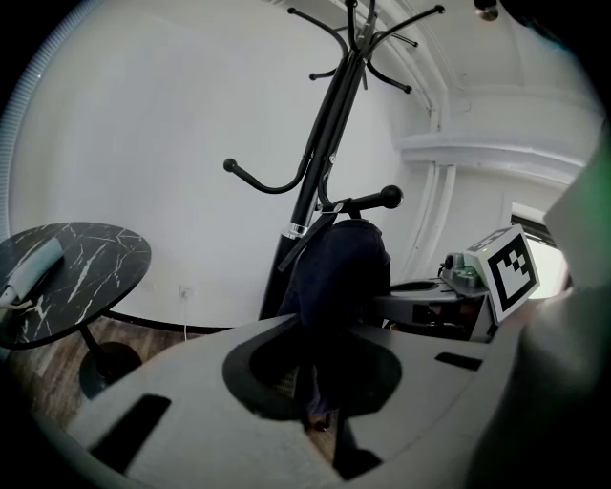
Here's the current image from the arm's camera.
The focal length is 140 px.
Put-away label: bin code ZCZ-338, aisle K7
please estimate depth for the hook seen at <368, 201>
It's about 0.136 m away.
Is point <393, 279> more than 0.9 m from where the picture was taken? (yes/no)
Yes
From the camera, how far is point <212, 127>?
It's about 0.537 m away.
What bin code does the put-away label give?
The bin code is ZCZ-338.
Estimate depth: point <238, 228>.
Approximately 0.767 m.
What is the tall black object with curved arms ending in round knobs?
It is a coat rack.
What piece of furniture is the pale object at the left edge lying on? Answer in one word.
Table
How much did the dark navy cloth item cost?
I can't tell its price from the photo.
